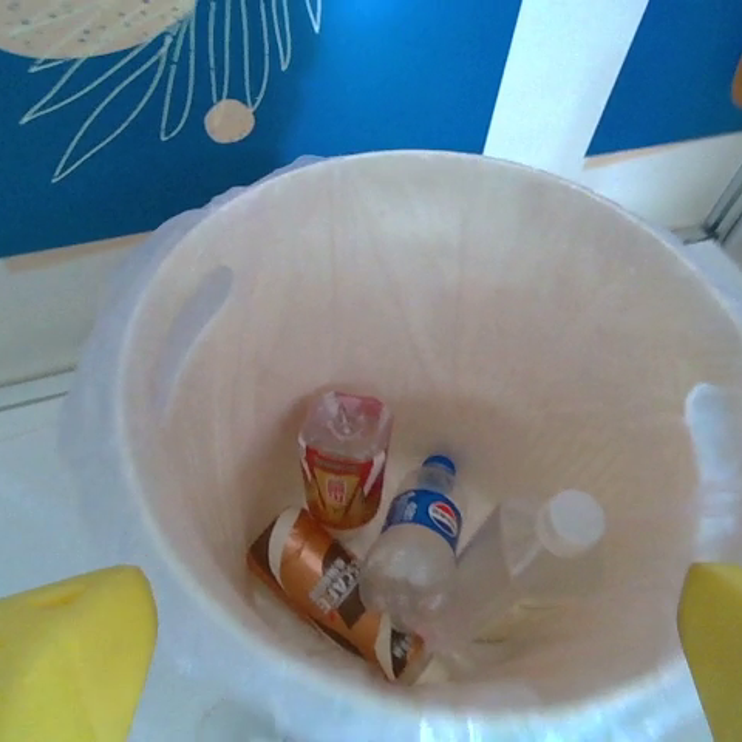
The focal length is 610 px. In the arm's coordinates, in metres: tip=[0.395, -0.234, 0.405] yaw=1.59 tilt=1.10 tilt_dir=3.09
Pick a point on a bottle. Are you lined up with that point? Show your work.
Bottle: pixel (410, 563)
Going straight down, the gripper lands at: (372, 695)
Offset right in the picture ≈ 0.038 m
Offset up in the picture ≈ 0.114 m
Picture right, in the arm's axes = (cos(yaw), sin(yaw)) = (cos(1.59), sin(1.59)) = (-0.019, 1.000)
Picture up, in the arm's axes = (-sin(yaw), cos(yaw)) = (-1.000, -0.019)
Move = offset right × picture right + offset up × picture up = 0.038 × (-0.019, 1.000) + 0.114 × (-1.000, -0.019) = (-0.115, 0.036) m
Goal = tip + move = (0.395, -0.234) + (-0.115, 0.036) = (0.280, -0.198) m
Length of the move = √((-0.115)² + 0.036²) = 0.121 m
Lined up (within 0.02 m)? 0.121 ≥ 0.02, so no
